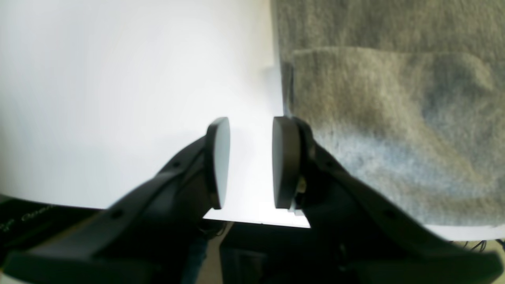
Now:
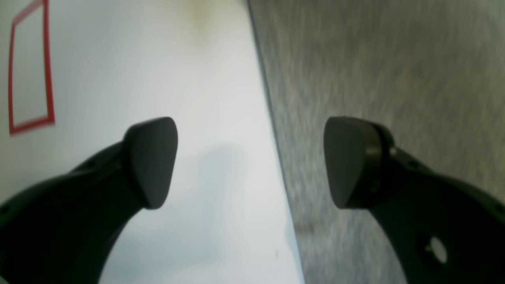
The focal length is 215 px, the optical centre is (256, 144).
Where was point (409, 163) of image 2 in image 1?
on the gripper
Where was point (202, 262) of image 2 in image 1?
out of view
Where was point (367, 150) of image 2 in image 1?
on the gripper
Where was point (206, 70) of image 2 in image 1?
out of view
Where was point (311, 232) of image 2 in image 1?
out of view
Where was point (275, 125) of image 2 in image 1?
out of view
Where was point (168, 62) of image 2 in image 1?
out of view
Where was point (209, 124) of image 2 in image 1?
out of view
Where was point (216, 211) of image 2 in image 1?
out of view
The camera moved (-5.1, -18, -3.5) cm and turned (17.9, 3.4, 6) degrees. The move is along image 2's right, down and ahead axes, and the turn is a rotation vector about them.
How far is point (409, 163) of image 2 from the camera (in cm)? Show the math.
Same point in image 1: it moves with the camera, so can't triangulate
Estimated depth ≈ 6.8 cm
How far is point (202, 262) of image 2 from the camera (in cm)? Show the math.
Same point in image 1: out of view, so can't triangulate
Estimated depth ≈ 21.0 cm
